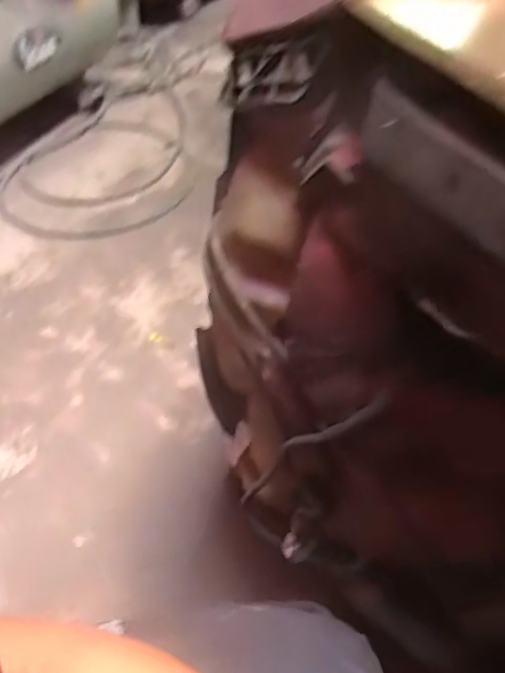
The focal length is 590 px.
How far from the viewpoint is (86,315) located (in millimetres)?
1285

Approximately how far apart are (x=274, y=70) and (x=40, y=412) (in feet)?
2.759

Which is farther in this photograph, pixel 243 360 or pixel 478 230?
pixel 243 360

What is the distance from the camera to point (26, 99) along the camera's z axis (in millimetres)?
1668

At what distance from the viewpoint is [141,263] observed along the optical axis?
1437mm

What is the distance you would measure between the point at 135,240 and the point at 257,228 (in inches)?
43.61

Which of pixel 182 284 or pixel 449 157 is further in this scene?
pixel 182 284

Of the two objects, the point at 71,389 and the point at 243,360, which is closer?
the point at 243,360

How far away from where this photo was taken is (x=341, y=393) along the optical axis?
0.439 meters

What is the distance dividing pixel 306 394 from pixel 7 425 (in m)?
0.797

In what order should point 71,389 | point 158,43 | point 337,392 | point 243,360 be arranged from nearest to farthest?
point 337,392
point 243,360
point 71,389
point 158,43

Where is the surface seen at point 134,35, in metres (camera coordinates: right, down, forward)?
(-0.465, -1.110, 2.305)

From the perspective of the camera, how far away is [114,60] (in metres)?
2.253

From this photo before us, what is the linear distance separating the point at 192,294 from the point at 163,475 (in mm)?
480

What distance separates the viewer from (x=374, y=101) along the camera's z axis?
34.3 centimetres

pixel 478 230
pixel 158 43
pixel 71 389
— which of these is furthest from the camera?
pixel 158 43

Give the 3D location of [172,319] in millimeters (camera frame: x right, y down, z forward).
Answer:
(-185, -29, 1303)

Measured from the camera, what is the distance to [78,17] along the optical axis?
162.2 cm

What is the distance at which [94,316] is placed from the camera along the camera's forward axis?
1286mm

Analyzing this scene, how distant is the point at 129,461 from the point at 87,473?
7.8 centimetres

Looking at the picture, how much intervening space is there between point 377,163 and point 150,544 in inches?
29.57

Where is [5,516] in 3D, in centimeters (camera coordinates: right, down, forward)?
(-41.2, 30.2, 90.1)

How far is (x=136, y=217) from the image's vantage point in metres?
1.571
